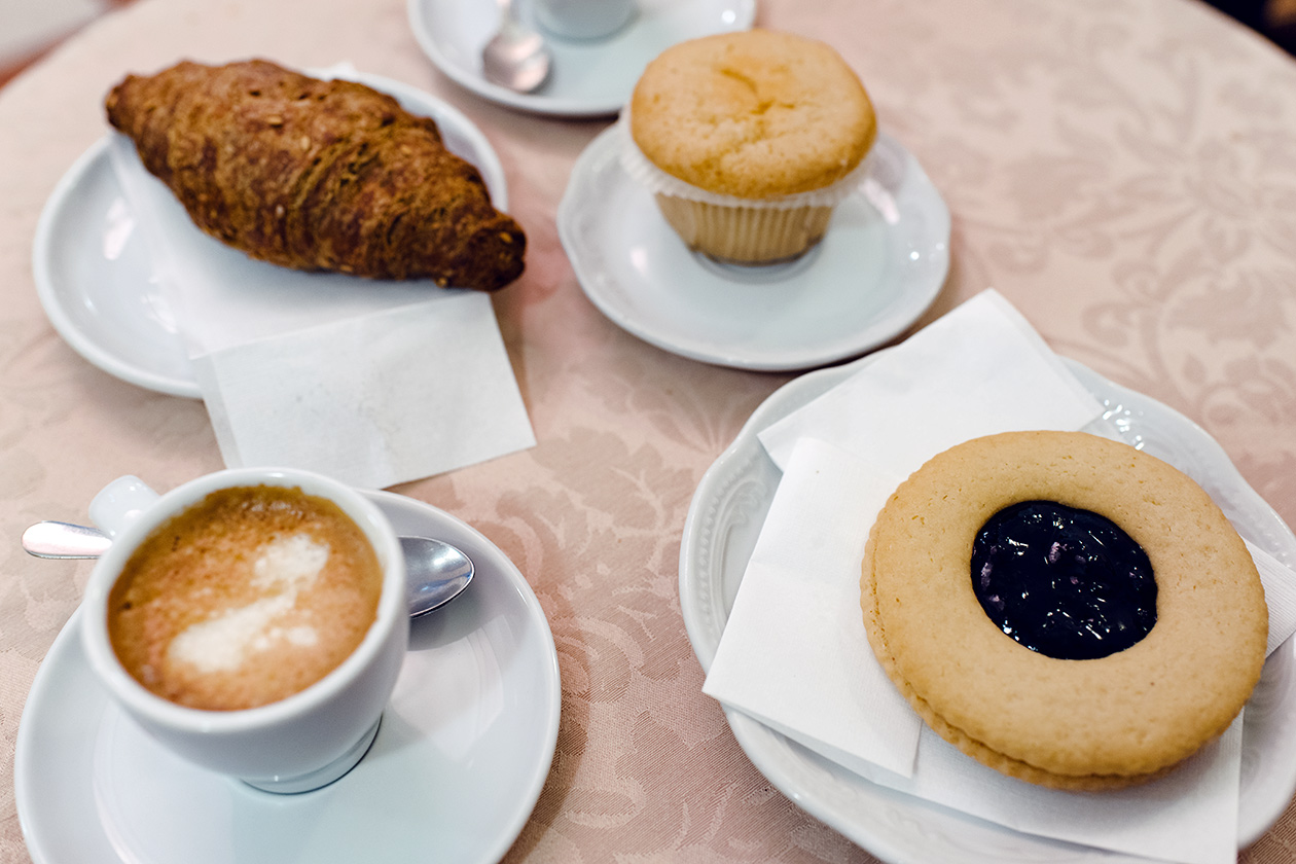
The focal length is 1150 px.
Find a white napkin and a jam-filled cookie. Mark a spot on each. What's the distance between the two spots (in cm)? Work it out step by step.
White napkin: pixel (329, 356), depth: about 36.1 cm
Jam-filled cookie: pixel (1063, 607), depth: about 29.0 cm
Difference across the image: about 21.5 cm
Depth difference = 36.1 - 29.0 = 7.1 cm
Total distance = sqrt(difference across the image^2 + depth difference^2) = sqrt(21.5^2 + 7.1^2) = 22.6 cm
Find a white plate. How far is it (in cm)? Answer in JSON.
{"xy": [122, 267], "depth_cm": 39.0}
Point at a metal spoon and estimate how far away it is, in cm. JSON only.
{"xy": [419, 552], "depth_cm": 30.8}
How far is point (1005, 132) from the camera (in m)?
0.447
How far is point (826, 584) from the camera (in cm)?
30.9
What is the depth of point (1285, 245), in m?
0.409
